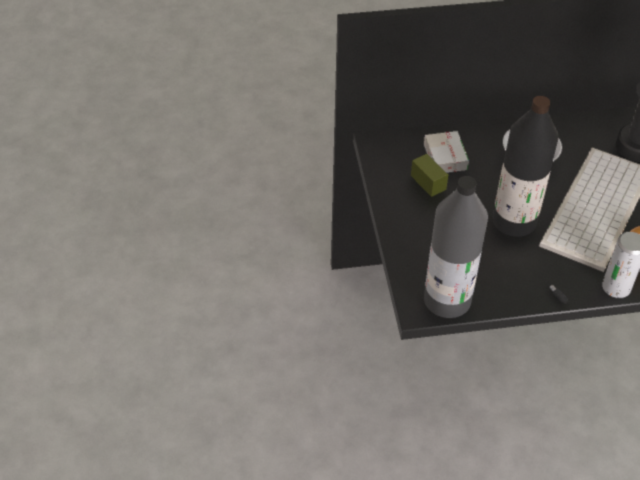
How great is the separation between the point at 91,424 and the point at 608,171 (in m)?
1.339

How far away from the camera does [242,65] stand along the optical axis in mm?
3365

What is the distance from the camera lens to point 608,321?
270.5 centimetres

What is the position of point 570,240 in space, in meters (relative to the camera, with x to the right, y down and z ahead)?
(0.482, 0.001, 1.986)

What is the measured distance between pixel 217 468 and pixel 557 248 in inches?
38.31

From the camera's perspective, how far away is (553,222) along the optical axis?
6.627ft

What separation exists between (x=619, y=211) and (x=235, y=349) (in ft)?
3.480

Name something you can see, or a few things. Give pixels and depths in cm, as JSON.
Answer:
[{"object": "can", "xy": [623, 266], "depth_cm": 184.7}, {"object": "keyboard", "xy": [595, 210], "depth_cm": 204.2}]

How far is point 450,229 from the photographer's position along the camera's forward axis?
5.611 feet

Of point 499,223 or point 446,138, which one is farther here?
point 446,138

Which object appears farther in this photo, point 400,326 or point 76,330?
point 76,330

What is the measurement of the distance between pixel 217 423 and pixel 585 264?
100.3cm

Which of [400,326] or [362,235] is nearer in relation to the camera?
[400,326]

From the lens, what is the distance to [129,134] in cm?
314.9

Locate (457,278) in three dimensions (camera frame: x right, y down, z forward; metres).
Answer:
(0.239, 0.067, 1.796)

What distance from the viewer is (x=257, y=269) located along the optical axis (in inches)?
110.57

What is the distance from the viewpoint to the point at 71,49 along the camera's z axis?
3410 mm

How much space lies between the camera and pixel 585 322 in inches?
106.38
